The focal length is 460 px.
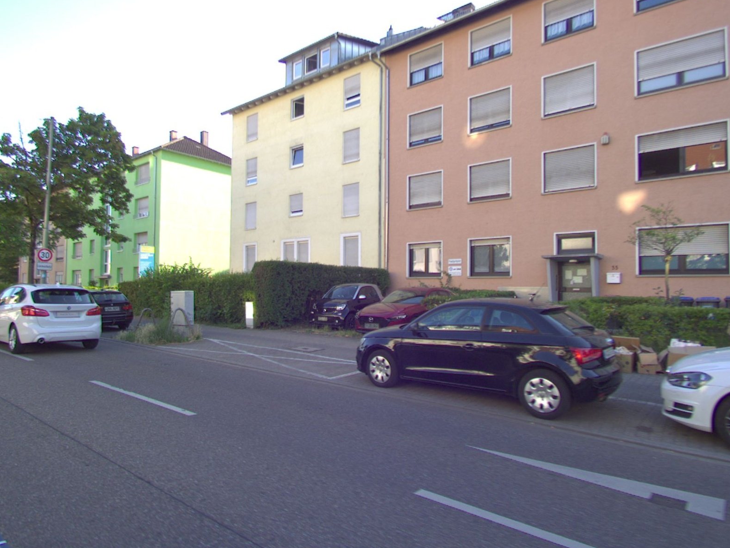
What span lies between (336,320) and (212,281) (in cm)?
558

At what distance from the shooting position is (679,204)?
49.9 ft

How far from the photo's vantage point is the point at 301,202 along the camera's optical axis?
2523 cm

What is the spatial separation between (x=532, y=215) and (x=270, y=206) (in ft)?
49.0

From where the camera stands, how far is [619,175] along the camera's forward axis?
1618cm

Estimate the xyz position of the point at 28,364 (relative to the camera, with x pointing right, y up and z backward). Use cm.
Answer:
(-646, -169, -837)

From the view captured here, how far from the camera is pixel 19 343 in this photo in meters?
9.22

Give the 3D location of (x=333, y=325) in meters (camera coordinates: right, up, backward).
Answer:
(-1.04, -1.63, -14.97)

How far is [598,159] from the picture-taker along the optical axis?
16584mm

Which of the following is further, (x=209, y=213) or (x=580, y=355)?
(x=209, y=213)

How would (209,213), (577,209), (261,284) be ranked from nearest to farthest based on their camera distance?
(261,284), (577,209), (209,213)

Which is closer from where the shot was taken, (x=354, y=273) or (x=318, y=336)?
(x=318, y=336)

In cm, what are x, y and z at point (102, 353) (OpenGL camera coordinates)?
(-602, -177, -1015)

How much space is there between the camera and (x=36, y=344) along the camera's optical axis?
8982mm

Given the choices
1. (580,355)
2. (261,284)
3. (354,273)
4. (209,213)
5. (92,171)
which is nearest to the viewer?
(580,355)

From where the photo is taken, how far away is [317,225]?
24428mm

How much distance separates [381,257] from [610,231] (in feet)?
30.6

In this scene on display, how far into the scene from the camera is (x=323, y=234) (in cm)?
2417

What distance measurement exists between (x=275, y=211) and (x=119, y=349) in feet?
54.2

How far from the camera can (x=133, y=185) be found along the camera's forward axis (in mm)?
36793

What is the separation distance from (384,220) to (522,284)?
22.6 feet

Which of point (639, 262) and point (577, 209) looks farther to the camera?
point (577, 209)

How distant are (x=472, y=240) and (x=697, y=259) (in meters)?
7.22
